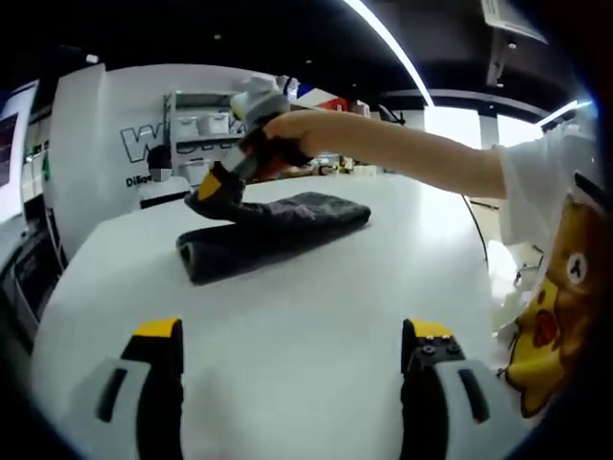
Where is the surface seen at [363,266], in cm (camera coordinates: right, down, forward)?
(8.4, 5.0, 26.6)

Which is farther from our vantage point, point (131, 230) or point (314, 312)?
point (131, 230)

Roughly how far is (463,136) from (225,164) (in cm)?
646.8

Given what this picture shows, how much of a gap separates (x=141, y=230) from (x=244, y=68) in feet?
11.16

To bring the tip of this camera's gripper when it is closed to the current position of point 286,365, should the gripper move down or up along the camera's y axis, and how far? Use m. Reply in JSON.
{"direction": "down", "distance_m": 0.052}

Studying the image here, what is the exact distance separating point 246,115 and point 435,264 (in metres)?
0.35

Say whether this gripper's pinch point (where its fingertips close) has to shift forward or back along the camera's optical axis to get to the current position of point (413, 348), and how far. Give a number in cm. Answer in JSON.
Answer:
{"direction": "back", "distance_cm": 5.1}

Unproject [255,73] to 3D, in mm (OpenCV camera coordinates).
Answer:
(-811, -2709, 2663)

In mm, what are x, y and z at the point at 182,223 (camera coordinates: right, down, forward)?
(-346, -18, 514)

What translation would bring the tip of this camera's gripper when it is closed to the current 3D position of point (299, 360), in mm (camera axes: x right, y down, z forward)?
(0, 51, 9)

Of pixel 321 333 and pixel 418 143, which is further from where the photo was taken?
pixel 418 143

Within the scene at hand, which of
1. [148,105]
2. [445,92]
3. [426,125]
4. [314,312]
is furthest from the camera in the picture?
[426,125]

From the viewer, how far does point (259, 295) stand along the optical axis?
0.712 ft

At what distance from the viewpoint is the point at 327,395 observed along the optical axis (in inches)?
4.01

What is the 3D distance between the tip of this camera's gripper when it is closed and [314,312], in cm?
7.2

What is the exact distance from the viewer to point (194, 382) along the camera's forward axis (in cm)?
10.3

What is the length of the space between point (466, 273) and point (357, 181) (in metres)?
1.07

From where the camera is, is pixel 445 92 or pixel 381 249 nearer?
pixel 381 249

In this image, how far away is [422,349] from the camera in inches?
2.51

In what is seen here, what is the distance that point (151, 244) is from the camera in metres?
0.37

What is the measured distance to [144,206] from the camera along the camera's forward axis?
0.93 m

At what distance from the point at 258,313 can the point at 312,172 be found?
5.703ft

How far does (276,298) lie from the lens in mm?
212

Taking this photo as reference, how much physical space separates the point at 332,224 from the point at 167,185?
60.15 inches

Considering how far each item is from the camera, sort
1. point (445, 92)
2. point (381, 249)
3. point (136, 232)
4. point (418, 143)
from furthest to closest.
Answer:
point (445, 92)
point (136, 232)
point (381, 249)
point (418, 143)

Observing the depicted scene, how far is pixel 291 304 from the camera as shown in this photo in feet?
0.66

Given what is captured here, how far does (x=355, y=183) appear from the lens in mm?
1146
